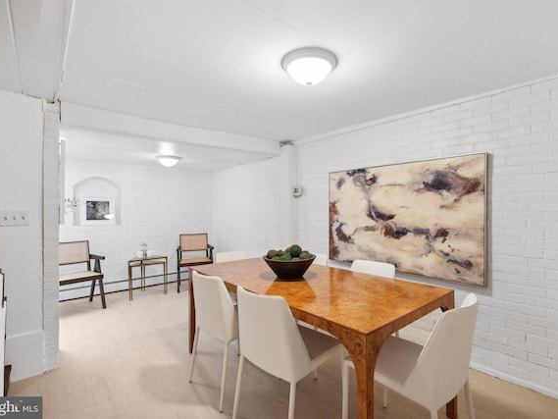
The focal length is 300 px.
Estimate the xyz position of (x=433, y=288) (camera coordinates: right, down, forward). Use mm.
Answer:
(1045, 528, 1953)

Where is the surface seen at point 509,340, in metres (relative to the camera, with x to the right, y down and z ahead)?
(1.81, 1.03, 2.25)

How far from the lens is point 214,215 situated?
607cm

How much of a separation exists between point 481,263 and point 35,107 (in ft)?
12.5

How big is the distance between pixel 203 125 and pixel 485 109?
8.99 ft

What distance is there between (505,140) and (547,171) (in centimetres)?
36

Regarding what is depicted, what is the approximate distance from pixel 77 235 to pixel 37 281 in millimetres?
2494

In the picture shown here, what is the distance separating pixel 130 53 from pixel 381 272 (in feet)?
7.90

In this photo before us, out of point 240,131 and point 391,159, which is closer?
point 391,159

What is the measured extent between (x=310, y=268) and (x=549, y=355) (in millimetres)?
1849

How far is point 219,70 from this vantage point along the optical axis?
6.77 ft

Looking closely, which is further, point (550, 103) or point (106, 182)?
point (106, 182)

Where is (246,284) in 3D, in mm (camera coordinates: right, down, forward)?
(-229, 536, 2130)

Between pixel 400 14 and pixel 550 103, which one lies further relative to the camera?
pixel 550 103

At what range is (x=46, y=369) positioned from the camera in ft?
8.20

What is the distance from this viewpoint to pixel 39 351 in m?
2.46

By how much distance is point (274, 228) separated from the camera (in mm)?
4403

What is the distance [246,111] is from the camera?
2916mm

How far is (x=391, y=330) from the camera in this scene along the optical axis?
1.40 metres

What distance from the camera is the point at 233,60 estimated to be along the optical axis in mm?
1925

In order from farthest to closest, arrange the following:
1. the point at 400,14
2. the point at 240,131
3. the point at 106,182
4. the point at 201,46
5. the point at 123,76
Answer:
1. the point at 106,182
2. the point at 240,131
3. the point at 123,76
4. the point at 201,46
5. the point at 400,14

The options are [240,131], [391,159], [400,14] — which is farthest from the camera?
[240,131]

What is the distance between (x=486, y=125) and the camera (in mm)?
2371
